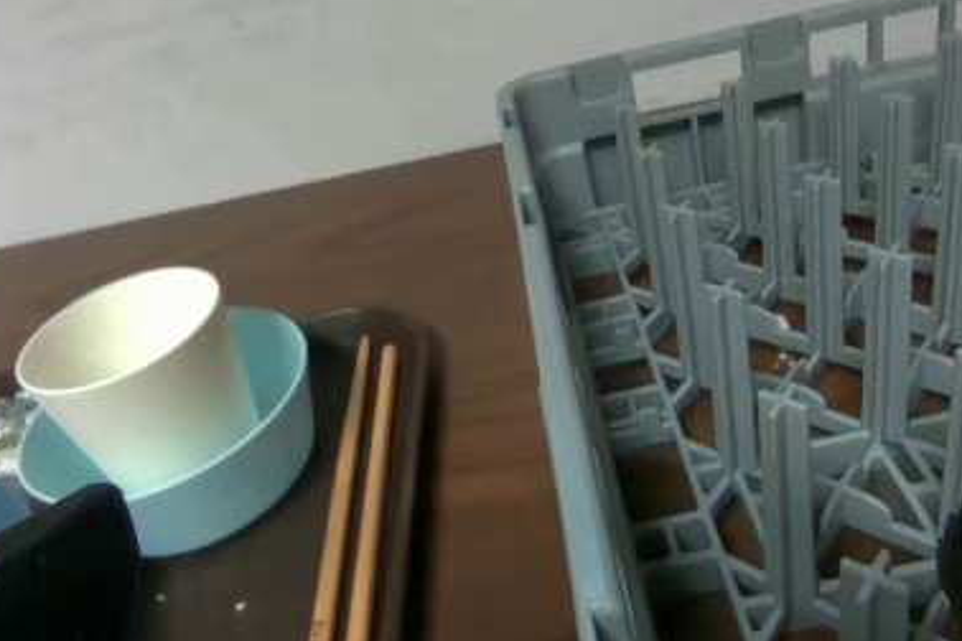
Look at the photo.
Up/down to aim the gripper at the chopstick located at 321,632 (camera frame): down
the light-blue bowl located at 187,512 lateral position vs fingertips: 13 cm left
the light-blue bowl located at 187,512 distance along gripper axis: 17 cm
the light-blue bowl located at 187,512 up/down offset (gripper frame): 15 cm down
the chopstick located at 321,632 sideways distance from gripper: 7 cm left
